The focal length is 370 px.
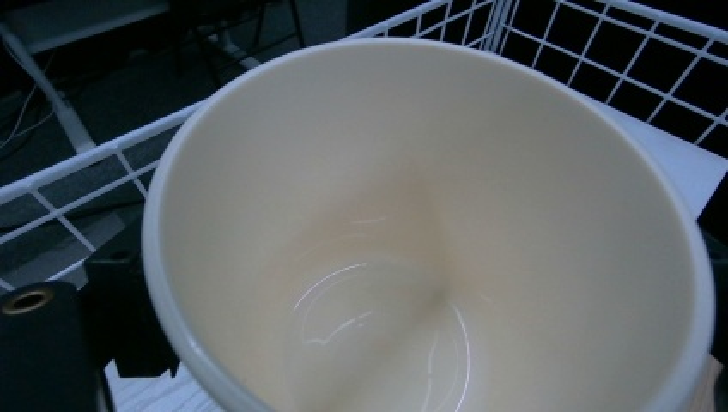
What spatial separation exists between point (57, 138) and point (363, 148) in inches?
71.42

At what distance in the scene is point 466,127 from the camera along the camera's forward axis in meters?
0.109

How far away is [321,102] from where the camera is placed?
99 millimetres

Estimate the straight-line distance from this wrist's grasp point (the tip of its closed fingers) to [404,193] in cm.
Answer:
2.2

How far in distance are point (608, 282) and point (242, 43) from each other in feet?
6.694

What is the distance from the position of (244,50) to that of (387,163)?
1910 millimetres

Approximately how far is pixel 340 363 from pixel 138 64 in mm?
2131

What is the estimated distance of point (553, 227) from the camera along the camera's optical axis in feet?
0.326

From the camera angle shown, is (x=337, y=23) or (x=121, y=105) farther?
(x=337, y=23)

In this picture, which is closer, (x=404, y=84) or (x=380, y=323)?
(x=404, y=84)

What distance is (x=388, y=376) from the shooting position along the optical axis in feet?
0.395

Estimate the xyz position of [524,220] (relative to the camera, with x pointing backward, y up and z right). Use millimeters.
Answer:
(-108, -4, 46)

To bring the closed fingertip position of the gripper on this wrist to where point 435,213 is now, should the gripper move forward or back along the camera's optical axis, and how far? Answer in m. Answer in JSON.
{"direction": "forward", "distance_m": 0.023}

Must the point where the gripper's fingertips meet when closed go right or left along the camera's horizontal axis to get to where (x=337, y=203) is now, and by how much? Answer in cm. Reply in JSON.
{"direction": "left", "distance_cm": 1.9}

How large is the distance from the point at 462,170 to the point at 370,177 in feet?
0.100

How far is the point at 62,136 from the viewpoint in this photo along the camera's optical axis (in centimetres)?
146.0

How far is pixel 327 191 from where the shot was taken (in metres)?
0.121

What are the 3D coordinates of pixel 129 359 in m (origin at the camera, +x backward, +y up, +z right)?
(-0.071, -0.029, -0.045)

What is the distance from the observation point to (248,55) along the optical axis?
1.745m

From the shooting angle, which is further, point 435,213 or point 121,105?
point 121,105

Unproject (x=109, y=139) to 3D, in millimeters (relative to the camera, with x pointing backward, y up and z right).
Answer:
(-1458, 262, -1006)

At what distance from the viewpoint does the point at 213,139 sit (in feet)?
0.263

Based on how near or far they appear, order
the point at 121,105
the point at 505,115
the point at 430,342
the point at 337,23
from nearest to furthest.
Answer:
the point at 505,115
the point at 430,342
the point at 121,105
the point at 337,23

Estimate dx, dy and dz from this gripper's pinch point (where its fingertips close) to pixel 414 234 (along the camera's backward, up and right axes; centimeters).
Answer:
(-3.0, -0.9, 0.9)

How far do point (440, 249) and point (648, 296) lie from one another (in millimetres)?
73

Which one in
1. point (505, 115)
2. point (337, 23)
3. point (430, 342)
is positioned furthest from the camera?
point (337, 23)

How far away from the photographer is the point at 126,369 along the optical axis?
0.072 meters
